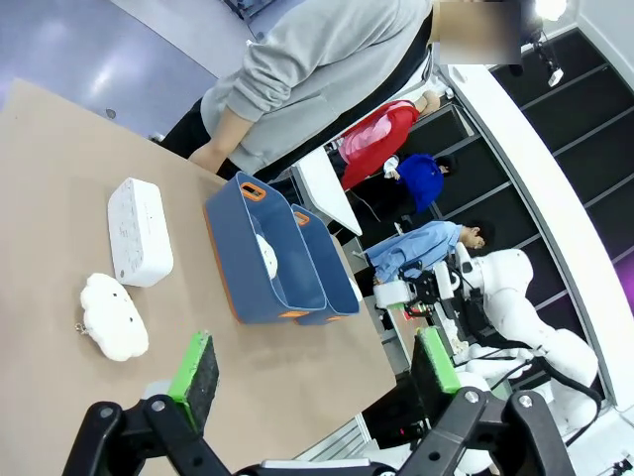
(1) the depth at the spot at pixel <385, 412>? No need to be exact.
Solution: 2.2 m.
(2) Who's farther from the camera here, the spot at pixel <498, 136> or the spot at pixel <139, 454>?
Solution: The spot at pixel <498, 136>.
(3) Which of the spot at pixel <567, 258> and the spot at pixel <495, 286> is at the greater distance from the camera?
Solution: The spot at pixel <567, 258>.
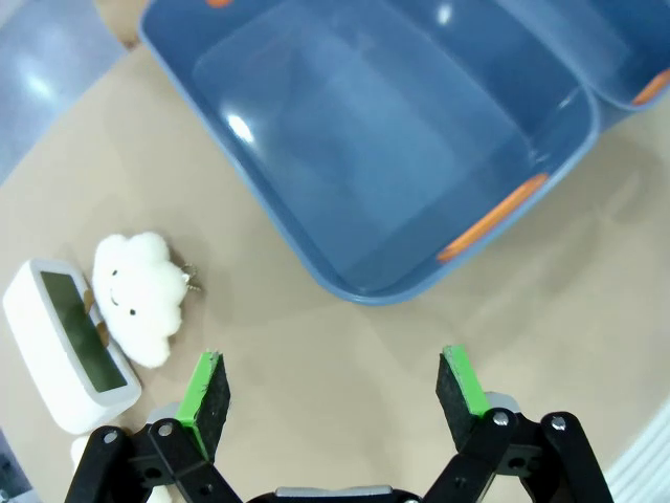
(4) the depth at the spot at pixel <27, 143>? No need to be exact.
Solution: 1.2 m.
(5) Who's farther from the camera here, the spot at pixel <140, 45> or the spot at pixel <83, 403>?
Solution: The spot at pixel <140, 45>.
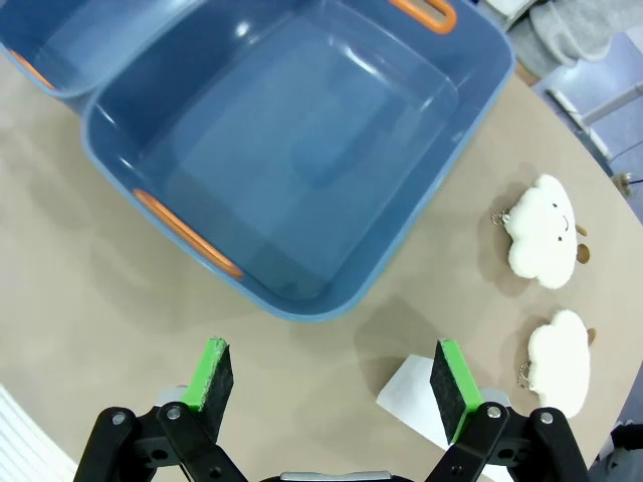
(6) the depth at the spot at pixel <469, 247>? No need to be exact.
Solution: 0.3 m.
(7) Who's farther from the camera here, the spot at pixel <615, 241> or the spot at pixel <117, 85>?
Solution: The spot at pixel <615, 241>.
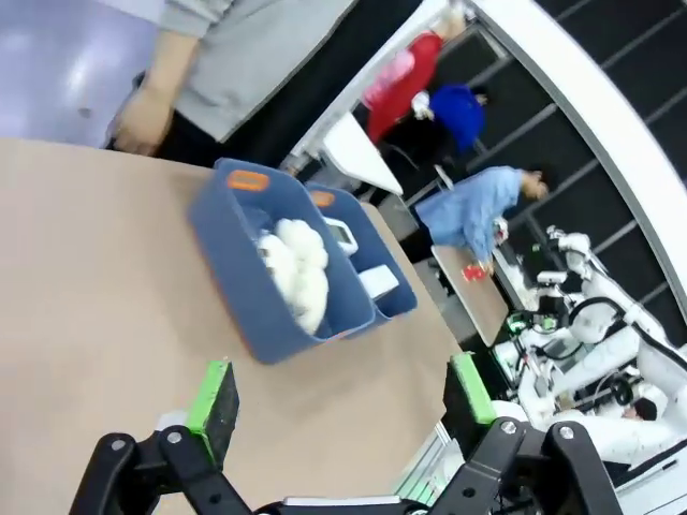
(8) the depth at the spot at pixel <58, 266>? No need to be exact.
Solution: 0.3 m.
(9) Who's farther from the camera here, the spot at pixel <67, 40> or the spot at pixel <672, 226>?
Solution: The spot at pixel <672, 226>.
